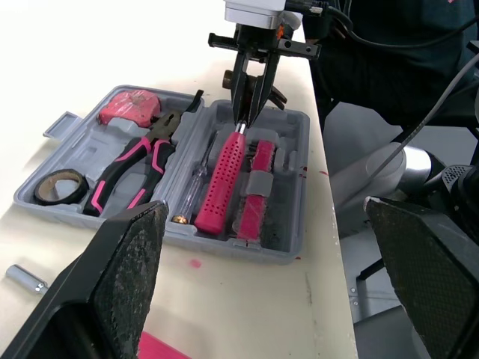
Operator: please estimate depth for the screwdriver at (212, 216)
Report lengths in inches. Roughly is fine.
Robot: 9
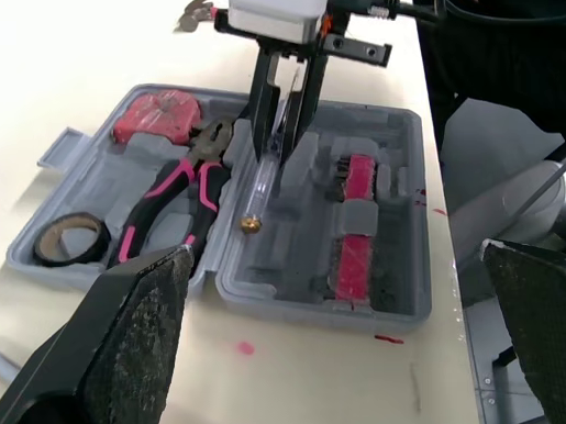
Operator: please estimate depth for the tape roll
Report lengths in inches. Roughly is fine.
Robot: 10
